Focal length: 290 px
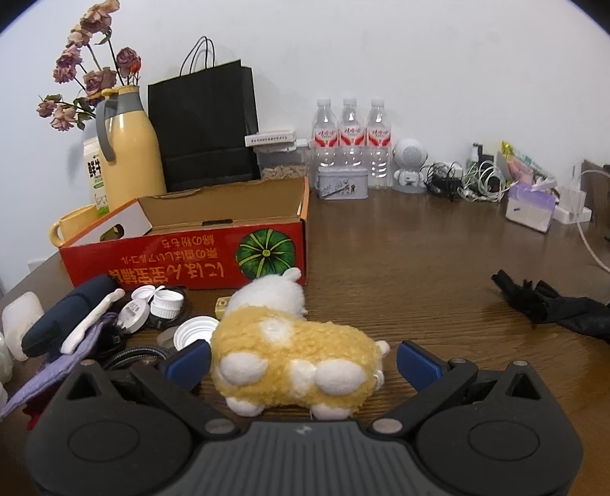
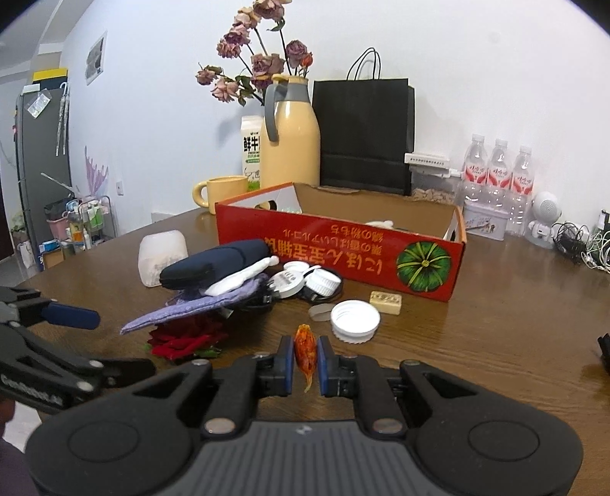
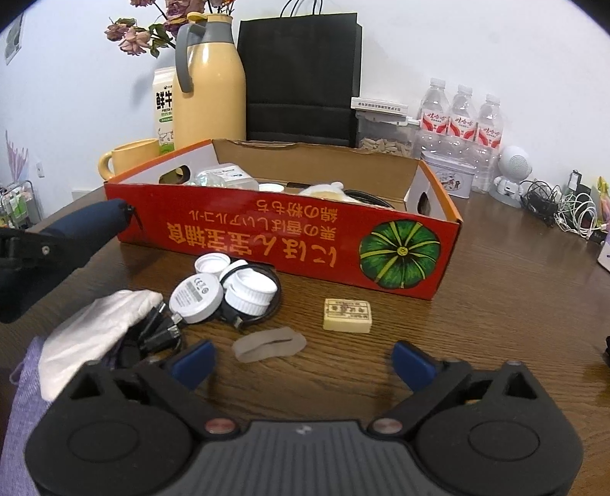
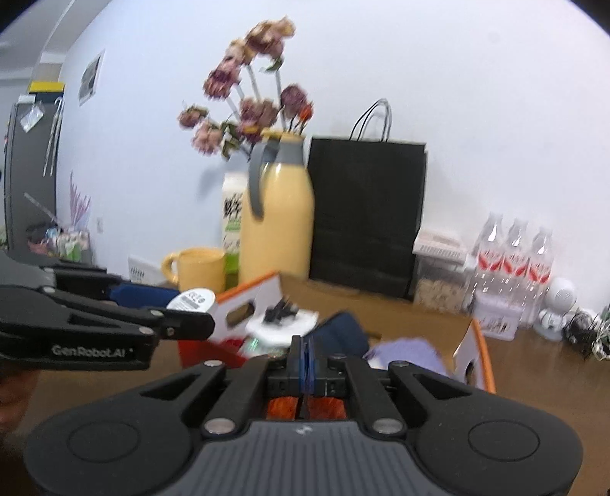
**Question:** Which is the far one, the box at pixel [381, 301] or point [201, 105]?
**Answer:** point [201, 105]

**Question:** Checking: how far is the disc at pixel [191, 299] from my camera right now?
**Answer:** 18.4 cm

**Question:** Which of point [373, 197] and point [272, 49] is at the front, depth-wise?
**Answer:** point [272, 49]

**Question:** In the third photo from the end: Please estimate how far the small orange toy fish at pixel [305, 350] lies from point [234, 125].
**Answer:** 97.2 cm

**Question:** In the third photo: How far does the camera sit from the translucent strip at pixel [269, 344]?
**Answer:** 16.3 cm

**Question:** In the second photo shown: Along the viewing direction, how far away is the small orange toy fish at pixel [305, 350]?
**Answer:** 12.4 cm

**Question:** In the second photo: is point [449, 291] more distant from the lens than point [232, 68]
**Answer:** no

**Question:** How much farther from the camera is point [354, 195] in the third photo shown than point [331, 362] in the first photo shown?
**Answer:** 22.6 cm

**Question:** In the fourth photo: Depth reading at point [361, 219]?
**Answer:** 56.2 cm

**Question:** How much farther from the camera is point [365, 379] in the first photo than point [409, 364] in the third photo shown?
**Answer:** 2.1 cm

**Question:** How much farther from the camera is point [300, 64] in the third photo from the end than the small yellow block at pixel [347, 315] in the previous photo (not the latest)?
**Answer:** 40.2 cm

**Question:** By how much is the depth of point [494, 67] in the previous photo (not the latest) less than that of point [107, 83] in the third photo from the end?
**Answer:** 85.2 cm

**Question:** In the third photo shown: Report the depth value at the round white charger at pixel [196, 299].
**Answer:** 17.7 cm

